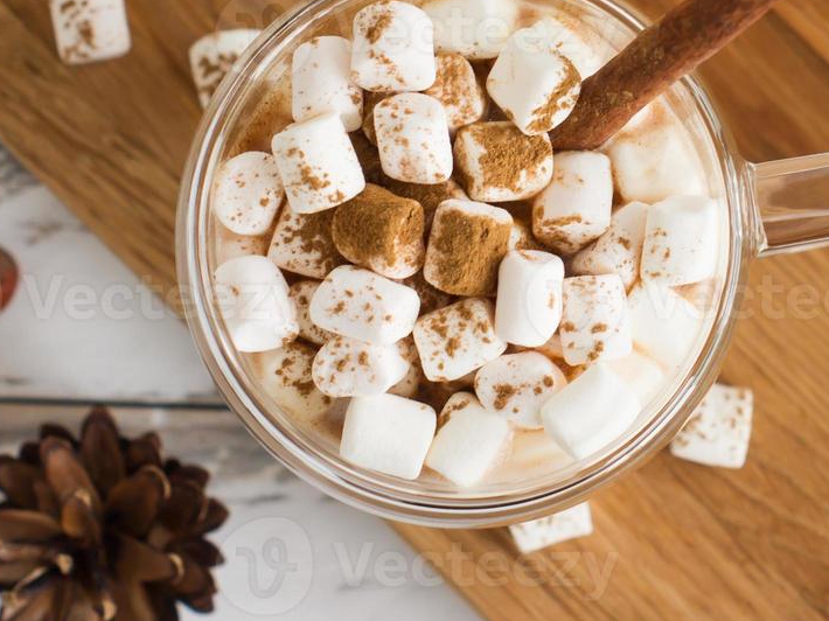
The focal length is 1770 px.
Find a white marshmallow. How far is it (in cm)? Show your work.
Pixel: (364, 306)
Opposite edges: (315, 295), (417, 320)
Apparent size = √((417 - 315)² + (320 - 295)²) = 105 px
Physical size ≈ 1.6 cm
Depth = focal length · physical size / apparent size = 1770 · 1.6 / 105 = 27.0 cm
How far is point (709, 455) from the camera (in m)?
0.33
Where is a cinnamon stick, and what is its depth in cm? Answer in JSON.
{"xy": [688, 36], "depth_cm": 25.7}
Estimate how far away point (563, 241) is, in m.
0.28
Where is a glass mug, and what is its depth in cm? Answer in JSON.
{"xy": [742, 237], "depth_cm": 29.6}
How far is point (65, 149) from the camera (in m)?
0.33
